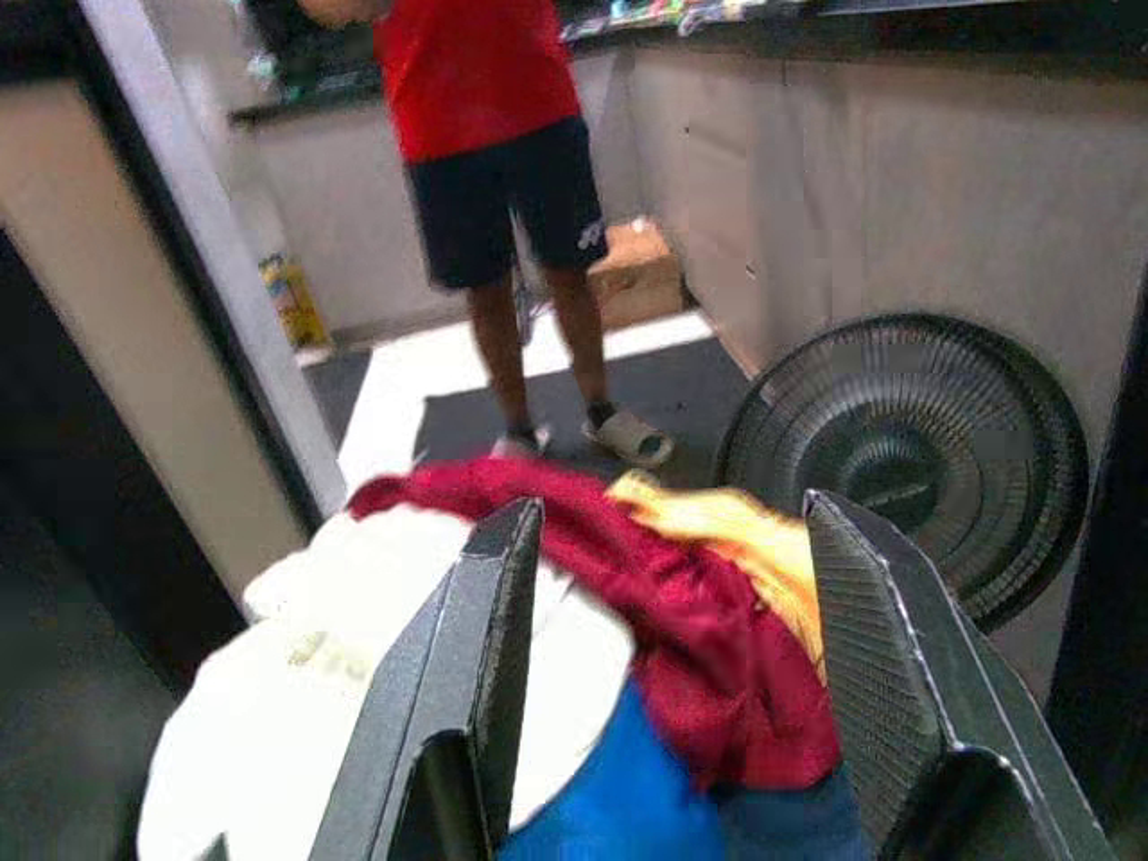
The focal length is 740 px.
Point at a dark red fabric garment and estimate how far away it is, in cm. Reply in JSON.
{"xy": [736, 698], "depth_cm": 34.3}
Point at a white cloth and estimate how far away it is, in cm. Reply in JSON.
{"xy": [248, 754], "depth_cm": 35.5}
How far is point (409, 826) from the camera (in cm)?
6.5
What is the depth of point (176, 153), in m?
1.06
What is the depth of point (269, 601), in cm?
41.7
